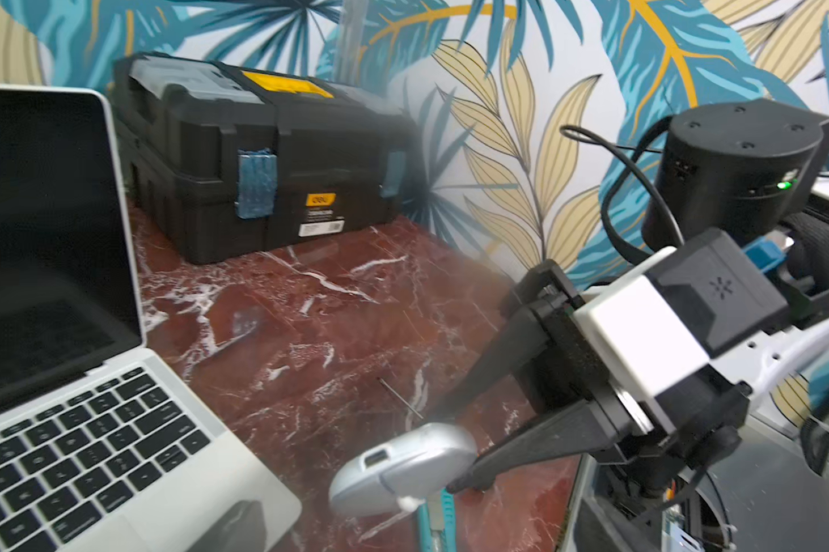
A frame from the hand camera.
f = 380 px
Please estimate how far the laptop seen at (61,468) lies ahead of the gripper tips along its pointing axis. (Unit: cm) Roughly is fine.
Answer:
12 centimeters.
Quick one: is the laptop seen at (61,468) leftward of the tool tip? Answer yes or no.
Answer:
Yes
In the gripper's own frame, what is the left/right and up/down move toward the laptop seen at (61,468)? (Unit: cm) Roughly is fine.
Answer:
25 centimeters to the left, then 13 centimeters down.
